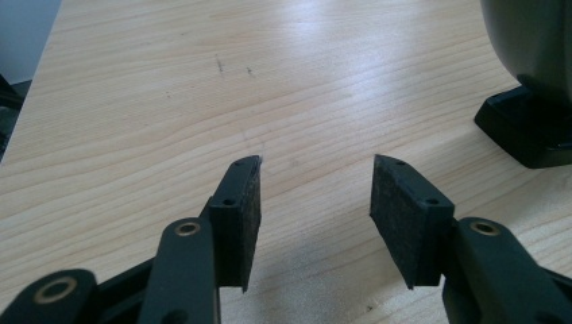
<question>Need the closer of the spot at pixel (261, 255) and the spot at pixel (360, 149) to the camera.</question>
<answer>spot at pixel (261, 255)</answer>
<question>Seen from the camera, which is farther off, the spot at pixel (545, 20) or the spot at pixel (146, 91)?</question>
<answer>spot at pixel (146, 91)</answer>
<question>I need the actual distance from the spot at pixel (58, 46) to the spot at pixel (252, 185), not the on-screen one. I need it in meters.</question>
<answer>0.307</answer>
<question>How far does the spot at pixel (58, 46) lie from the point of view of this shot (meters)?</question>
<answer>0.279</answer>
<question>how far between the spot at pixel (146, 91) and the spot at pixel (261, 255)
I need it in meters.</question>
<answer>0.161</answer>
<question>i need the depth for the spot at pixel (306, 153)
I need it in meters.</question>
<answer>0.168</answer>
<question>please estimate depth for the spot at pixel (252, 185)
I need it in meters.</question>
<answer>0.088</answer>
